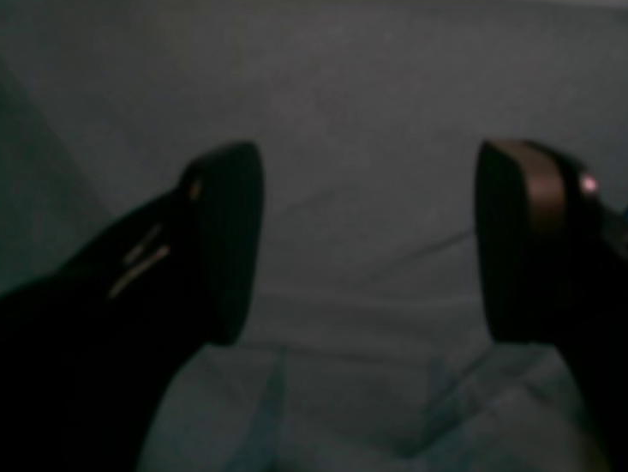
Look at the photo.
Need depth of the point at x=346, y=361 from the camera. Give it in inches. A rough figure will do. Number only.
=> 7
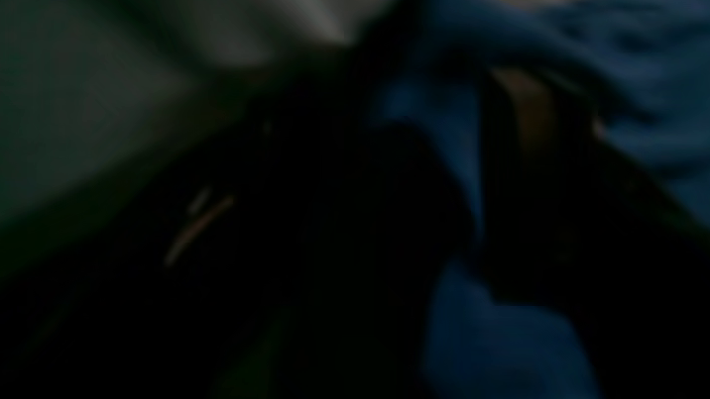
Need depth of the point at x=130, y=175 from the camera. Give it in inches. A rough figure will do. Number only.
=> 4
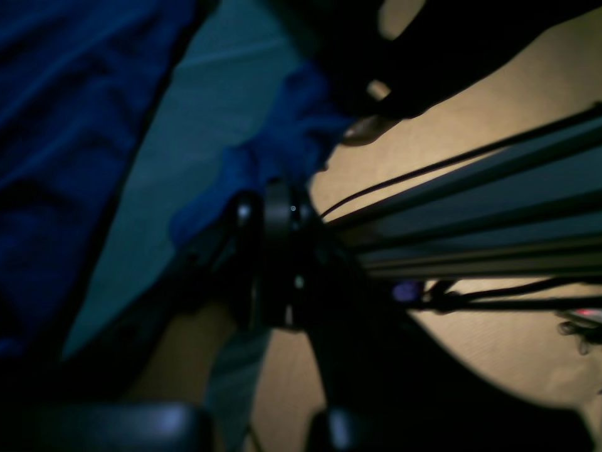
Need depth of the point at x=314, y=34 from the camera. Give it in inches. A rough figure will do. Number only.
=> 11
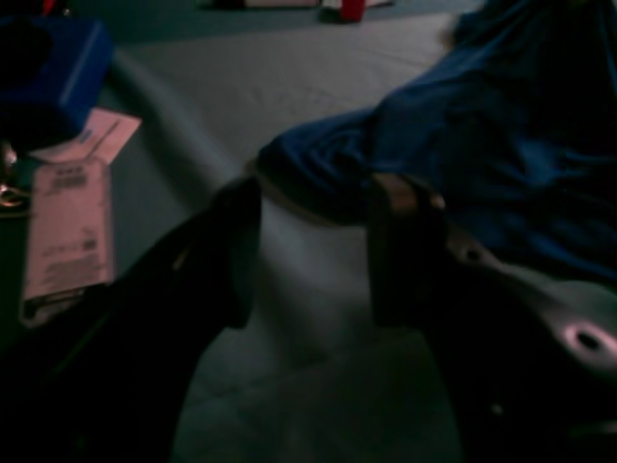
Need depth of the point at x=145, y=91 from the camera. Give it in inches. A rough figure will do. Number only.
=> 14
